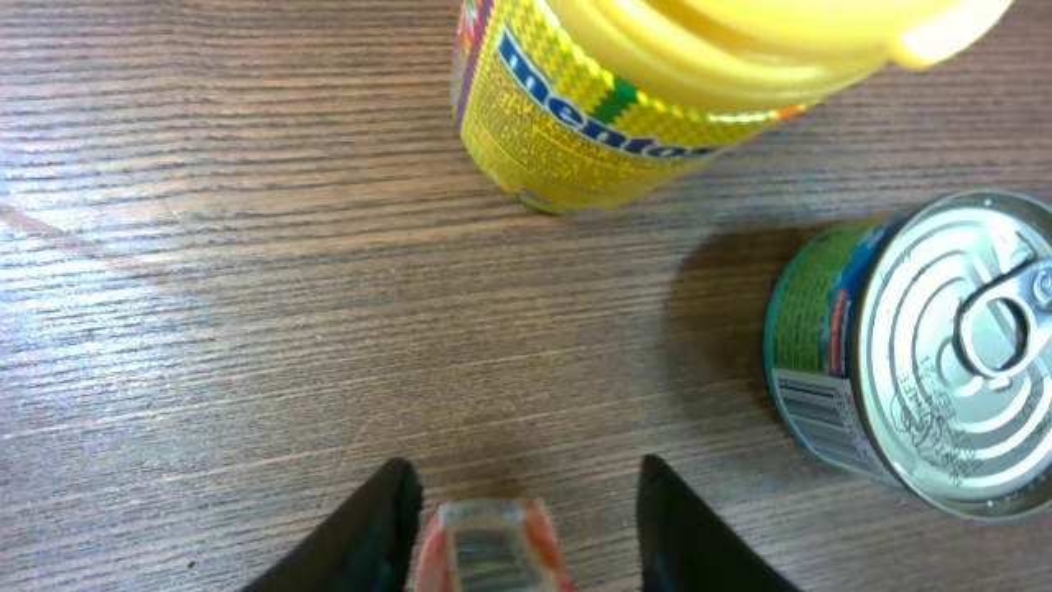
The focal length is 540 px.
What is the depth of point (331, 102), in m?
0.128
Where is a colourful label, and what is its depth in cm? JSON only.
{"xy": [579, 140], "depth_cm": 8.4}
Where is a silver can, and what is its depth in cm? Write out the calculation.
Pixel: (908, 351)
Endpoints: (908, 214), (908, 489)
Span in pixels = 489 - 214 = 275 px
Real span ≈ 6.2 cm
Depth = focal length × real span / span in pixels = 540 × 6.2 / 275 = 12.2 cm
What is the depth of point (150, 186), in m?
0.119
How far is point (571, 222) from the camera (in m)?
0.138
